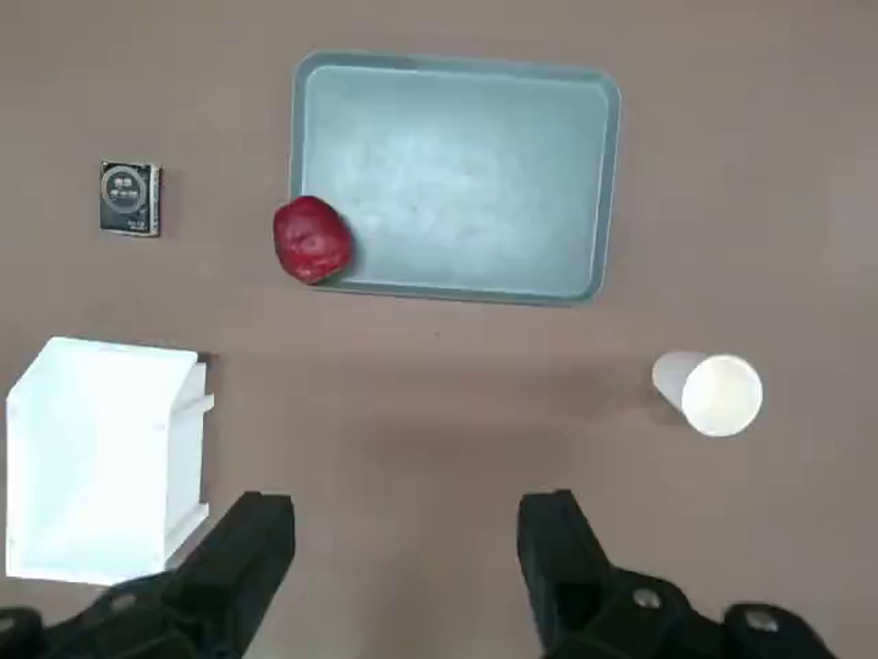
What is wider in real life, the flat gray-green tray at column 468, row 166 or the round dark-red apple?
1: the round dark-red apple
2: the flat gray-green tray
2

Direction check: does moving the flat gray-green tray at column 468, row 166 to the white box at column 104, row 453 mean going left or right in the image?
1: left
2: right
1

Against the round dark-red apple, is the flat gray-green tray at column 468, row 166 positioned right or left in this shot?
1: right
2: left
1

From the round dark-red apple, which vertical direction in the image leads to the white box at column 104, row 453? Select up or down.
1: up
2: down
2

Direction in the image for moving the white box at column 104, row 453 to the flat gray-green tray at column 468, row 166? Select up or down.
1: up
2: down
1

